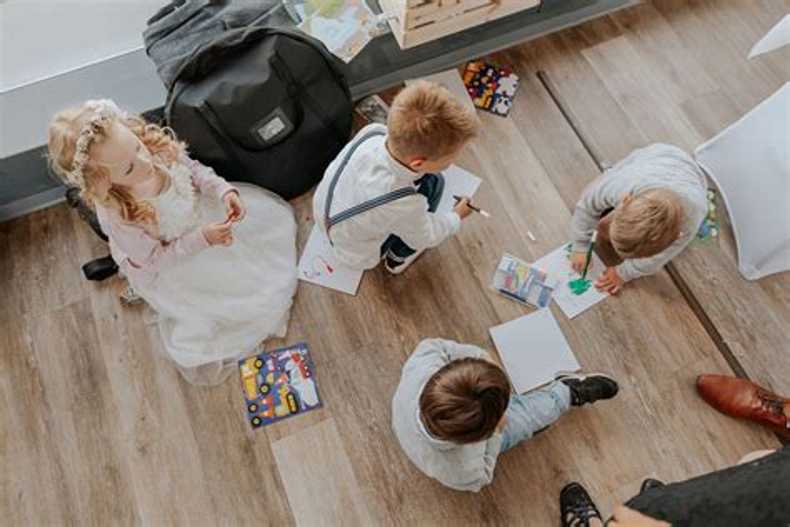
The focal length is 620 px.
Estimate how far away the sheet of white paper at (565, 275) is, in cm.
213.7
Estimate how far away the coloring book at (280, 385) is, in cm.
198.3
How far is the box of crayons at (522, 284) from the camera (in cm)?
211.1
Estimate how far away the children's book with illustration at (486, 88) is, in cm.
239.6
